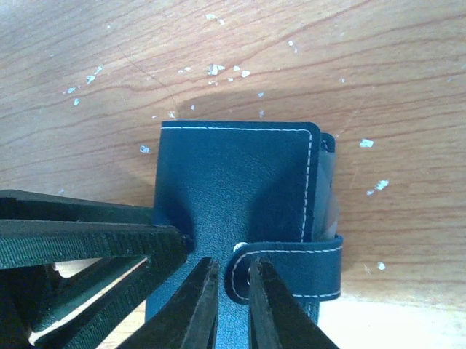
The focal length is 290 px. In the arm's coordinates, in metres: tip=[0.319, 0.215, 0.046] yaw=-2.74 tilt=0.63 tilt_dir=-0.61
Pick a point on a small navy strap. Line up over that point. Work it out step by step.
Small navy strap: at (308, 267)
Going straight down, the gripper lands at: (245, 263)
Error right in the picture ≈ 0.021 m
Error up in the picture ≈ -0.001 m
Picture right, in the arm's axes = (cos(yaw), sin(yaw)) = (cos(-2.74), sin(-2.74)) = (-0.920, -0.391)
Picture up, in the arm's axes = (-sin(yaw), cos(yaw)) = (0.391, -0.920)
Move = error right × picture right + error up × picture up = 0.021 × (-0.920, -0.391) + (-0.001) × (0.391, -0.920) = (-0.020, -0.007) m
New position = tip + move = (0.319, 0.215) + (-0.020, -0.007) = (0.299, 0.208) m
Distance to move = √((-0.020)² + (-0.007)²) = 0.021 m
Lined up before the move (within 0.02 m)? 0.021 ≥ 0.02, so no
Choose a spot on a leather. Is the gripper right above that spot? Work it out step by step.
Leather: at (238, 182)
Going straight down, the gripper lands at: (245, 263)
Error right in the picture ≈ -0.005 m
Error up in the picture ≈ 0.029 m
Picture right, in the arm's axes = (cos(yaw), sin(yaw)) = (cos(-2.74), sin(-2.74)) = (-0.920, -0.391)
Picture up, in the arm's axes = (-sin(yaw), cos(yaw)) = (0.391, -0.920)
Move = error right × picture right + error up × picture up = -0.005 × (-0.920, -0.391) + 0.029 × (0.391, -0.920) = (0.016, -0.025) m
New position = tip + move = (0.319, 0.215) + (0.016, -0.025) = (0.335, 0.190) m
Distance to move = √(0.016² + (-0.025)²) = 0.030 m
Lined up (within 0.02 m)? 0.030 ≥ 0.02, so no
